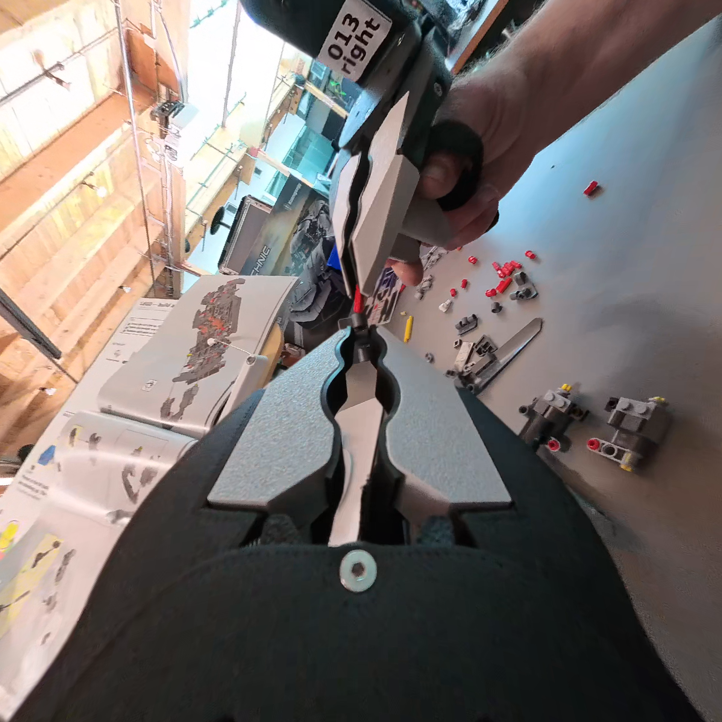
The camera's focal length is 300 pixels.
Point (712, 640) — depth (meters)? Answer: 0.113m
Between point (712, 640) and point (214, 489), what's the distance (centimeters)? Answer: 18.6cm
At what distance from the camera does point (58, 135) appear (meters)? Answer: 3.190m
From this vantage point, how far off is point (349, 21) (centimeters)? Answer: 16.8cm
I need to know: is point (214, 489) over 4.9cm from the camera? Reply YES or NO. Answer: YES
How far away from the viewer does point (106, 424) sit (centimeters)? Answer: 34.7cm
